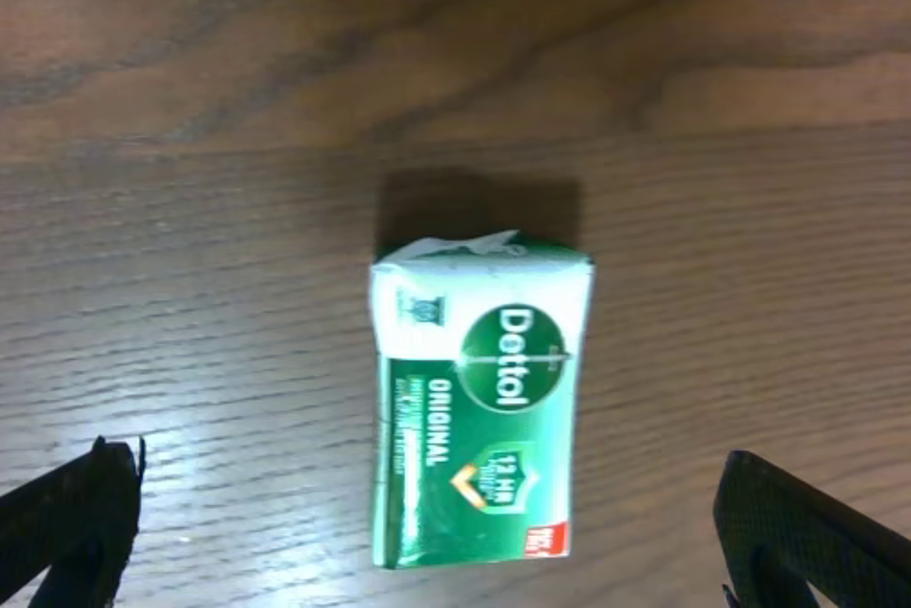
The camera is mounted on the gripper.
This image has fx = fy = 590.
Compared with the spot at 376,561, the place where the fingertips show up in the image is higher.
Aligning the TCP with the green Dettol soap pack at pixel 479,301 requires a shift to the right.
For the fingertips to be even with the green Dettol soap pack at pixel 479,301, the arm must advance 5.6 cm.
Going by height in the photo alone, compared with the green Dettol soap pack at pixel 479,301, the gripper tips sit lower.
